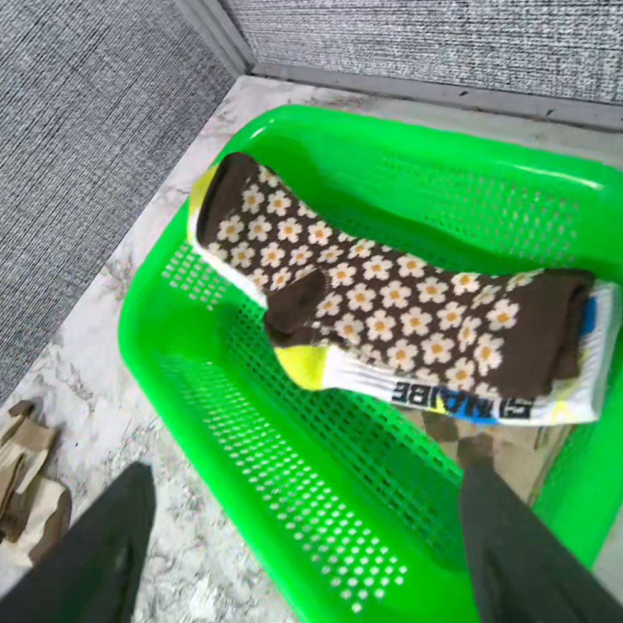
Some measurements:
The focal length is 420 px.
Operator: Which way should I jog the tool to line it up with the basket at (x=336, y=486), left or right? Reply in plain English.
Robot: It's right for the basket.
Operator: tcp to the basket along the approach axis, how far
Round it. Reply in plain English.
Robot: Around 13 cm to go.
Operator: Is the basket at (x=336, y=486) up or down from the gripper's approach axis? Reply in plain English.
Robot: You'd move down.
